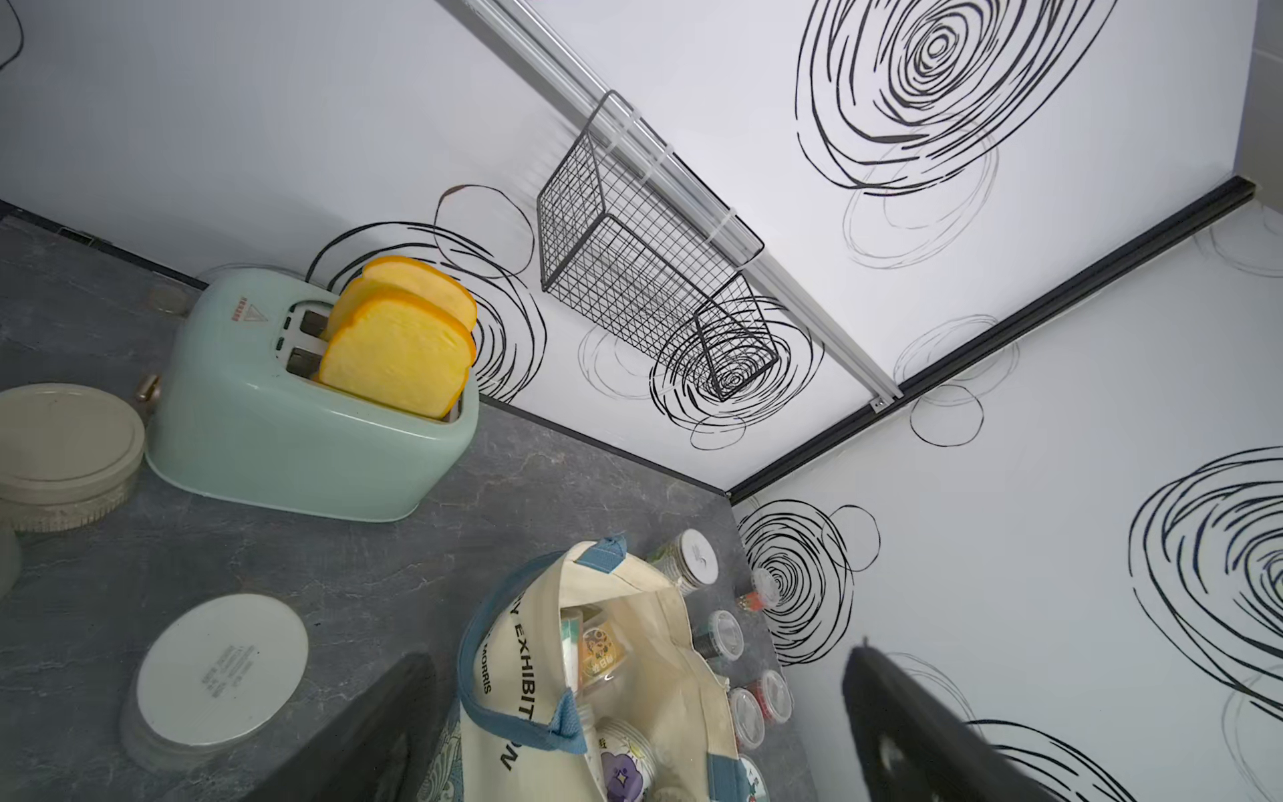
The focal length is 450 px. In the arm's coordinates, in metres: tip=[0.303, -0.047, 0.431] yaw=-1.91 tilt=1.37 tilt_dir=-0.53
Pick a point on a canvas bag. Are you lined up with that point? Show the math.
Canvas bag: pixel (514, 750)
Spot straight below the gripper: below the picture
Offset right in the picture ≈ 0.140 m
Offset up in the picture ≈ 0.046 m
Picture right, in the arm's axes = (cos(yaw), sin(yaw)) = (cos(-1.91), sin(-1.91)) = (-0.333, -0.943)
Picture up, in the arm's axes = (-sin(yaw), cos(yaw)) = (0.943, -0.333)
Move = offset right × picture right + offset up × picture up = 0.140 × (-0.333, -0.943) + 0.046 × (0.943, -0.333) = (-0.003, -0.147) m
Goal = tip + move = (0.303, -0.047) + (-0.003, -0.147) = (0.300, -0.194) m
Distance to move = √((-0.003)² + (-0.147)²) = 0.147 m
Lined up (within 0.02 m)? 0.147 ≥ 0.02, so no
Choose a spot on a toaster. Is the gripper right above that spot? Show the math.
Toaster: pixel (256, 436)
Spot straight below the gripper: below the picture
Offset right in the picture ≈ -0.112 m
Offset up in the picture ≈ 0.203 m
Picture right, in the arm's axes = (cos(yaw), sin(yaw)) = (cos(-1.91), sin(-1.91)) = (-0.333, -0.943)
Picture up, in the arm's axes = (-sin(yaw), cos(yaw)) = (0.943, -0.333)
Move = offset right × picture right + offset up × picture up = -0.112 × (-0.333, -0.943) + 0.203 × (0.943, -0.333) = (0.229, 0.038) m
Goal = tip + move = (0.303, -0.047) + (0.229, 0.038) = (0.532, -0.009) m
Distance to move = √(0.229² + 0.038²) = 0.232 m
Lined up (within 0.02 m)? 0.232 ≥ 0.02, so no
